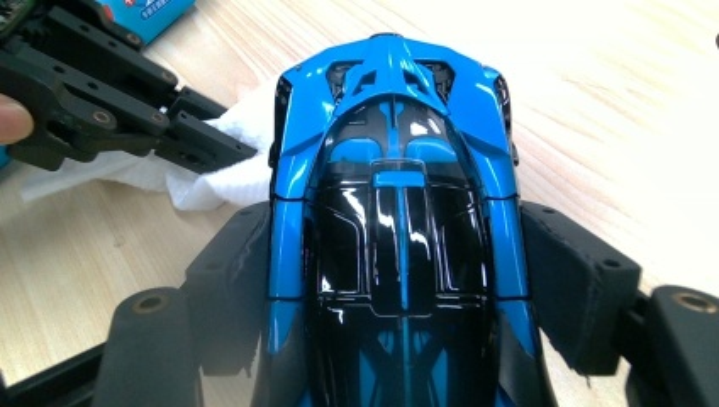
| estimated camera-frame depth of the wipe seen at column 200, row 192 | 0.176 metres |
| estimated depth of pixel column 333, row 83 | 0.095 metres |
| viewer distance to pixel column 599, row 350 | 0.067 metres |
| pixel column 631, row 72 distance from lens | 0.224 metres |
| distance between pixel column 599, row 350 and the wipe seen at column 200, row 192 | 0.165 metres |
